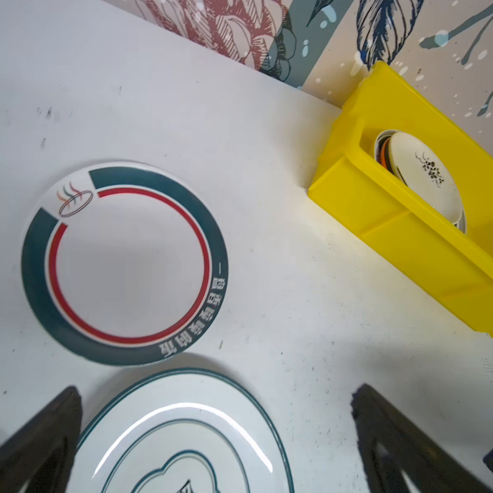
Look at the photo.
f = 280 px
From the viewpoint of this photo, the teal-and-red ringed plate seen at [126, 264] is 0.26 m away.
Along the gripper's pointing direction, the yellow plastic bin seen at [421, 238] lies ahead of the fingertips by 0.25 m.
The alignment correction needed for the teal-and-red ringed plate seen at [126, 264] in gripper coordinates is 0.08 m to the left and 0.05 m down.
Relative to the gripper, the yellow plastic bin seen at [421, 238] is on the right.
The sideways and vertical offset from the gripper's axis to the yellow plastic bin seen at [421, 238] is 0.26 m to the right and 0.07 m down.
